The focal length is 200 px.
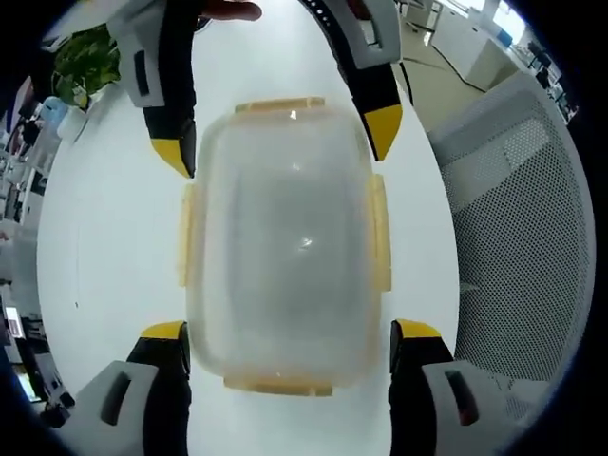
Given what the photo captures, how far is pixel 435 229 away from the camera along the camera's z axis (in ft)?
0.54

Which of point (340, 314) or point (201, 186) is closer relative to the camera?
point (340, 314)

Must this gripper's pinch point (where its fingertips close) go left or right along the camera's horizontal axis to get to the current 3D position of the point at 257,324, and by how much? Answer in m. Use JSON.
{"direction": "left", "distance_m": 0.034}

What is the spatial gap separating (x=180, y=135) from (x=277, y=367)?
194 mm

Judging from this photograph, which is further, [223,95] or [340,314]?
[223,95]

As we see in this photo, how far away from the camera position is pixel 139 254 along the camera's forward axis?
0.18 meters

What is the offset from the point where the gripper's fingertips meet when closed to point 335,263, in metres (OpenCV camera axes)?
(0.033, -0.022, 0.041)

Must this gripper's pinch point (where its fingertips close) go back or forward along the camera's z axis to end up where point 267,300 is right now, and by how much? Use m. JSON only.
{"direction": "forward", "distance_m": 0.039}

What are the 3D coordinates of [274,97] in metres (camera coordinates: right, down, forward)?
(-0.031, -0.158, 0.204)

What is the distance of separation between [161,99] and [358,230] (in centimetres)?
17.0

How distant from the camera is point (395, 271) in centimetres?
16.1

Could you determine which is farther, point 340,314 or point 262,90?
point 262,90

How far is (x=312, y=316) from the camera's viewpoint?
0.521 ft

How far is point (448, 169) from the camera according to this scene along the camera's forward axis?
187mm

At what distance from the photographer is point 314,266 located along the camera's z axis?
166mm

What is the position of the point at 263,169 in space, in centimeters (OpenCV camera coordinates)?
(-3.5, -5.7, 18.6)

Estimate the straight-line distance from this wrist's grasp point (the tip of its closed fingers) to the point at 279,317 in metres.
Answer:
0.05

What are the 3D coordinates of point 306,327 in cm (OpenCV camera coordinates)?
(0.5, 8.3, 15.7)

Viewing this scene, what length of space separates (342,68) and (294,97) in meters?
0.16

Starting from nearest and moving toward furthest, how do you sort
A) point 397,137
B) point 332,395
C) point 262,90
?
point 332,395, point 397,137, point 262,90

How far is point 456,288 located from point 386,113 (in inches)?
7.07

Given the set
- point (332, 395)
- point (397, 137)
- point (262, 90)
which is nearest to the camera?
point (332, 395)

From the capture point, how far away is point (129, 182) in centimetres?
20.1

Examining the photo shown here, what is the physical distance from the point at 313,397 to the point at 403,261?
0.508 ft

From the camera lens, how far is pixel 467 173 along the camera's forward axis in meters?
0.16

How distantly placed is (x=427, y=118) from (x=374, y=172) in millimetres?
1329

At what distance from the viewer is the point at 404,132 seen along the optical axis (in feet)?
0.61
